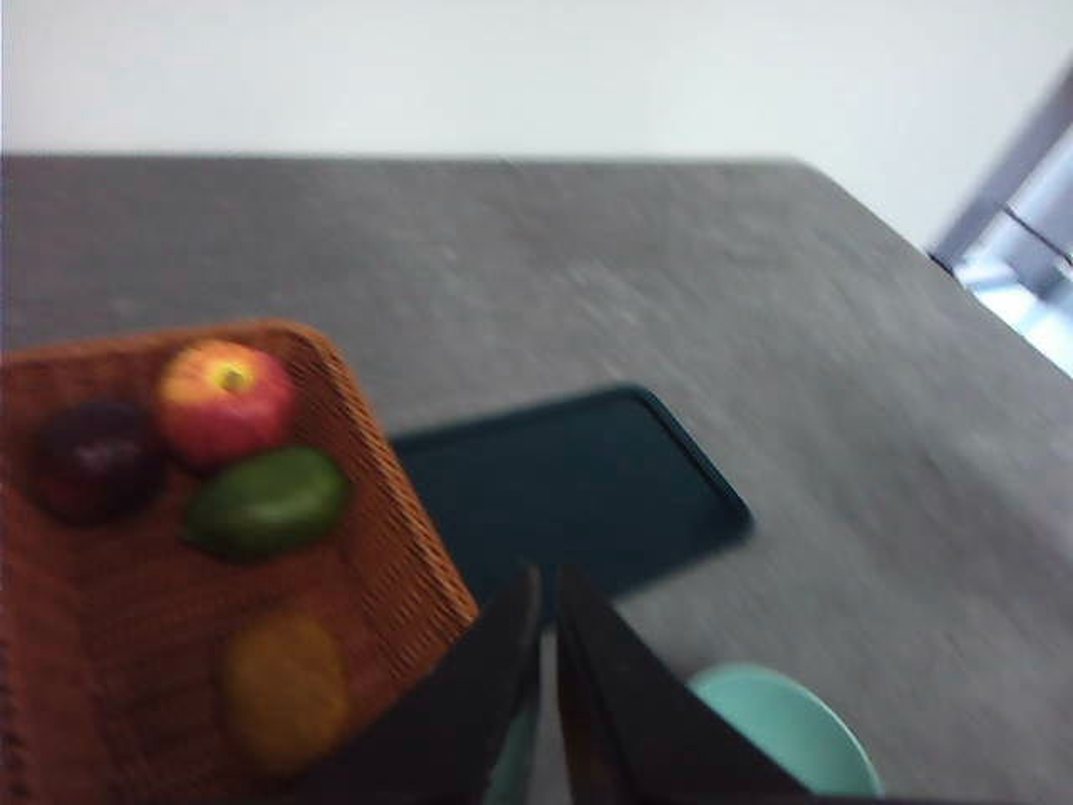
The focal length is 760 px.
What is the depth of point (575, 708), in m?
0.101
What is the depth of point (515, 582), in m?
0.115
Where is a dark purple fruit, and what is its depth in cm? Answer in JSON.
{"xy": [98, 462], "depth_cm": 37.5}
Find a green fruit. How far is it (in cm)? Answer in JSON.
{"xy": [274, 502], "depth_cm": 39.3}
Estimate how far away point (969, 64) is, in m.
1.209
